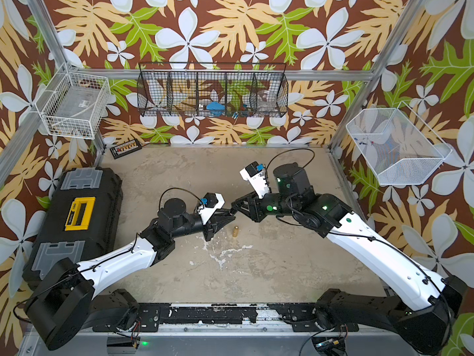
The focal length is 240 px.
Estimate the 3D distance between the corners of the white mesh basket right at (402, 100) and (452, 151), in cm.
24.8
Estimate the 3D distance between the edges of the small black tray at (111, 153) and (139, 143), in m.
0.14
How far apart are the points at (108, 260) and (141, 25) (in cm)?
75.2
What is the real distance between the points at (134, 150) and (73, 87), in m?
0.38
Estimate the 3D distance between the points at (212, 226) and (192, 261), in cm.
28.1
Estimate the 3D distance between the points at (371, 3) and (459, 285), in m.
0.83
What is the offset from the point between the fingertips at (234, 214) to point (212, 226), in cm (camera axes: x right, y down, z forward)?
-6.7, 2.0, -6.6
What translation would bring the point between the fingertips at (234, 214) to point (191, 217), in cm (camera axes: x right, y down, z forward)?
-12.5, -0.2, -5.2
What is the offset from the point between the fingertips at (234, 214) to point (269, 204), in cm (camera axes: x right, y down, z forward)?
7.4, -5.0, -12.2
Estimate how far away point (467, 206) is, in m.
0.61
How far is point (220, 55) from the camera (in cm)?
90.6
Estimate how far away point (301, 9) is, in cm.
78.7
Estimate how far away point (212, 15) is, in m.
0.80
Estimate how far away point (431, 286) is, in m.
0.40
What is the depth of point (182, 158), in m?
1.18
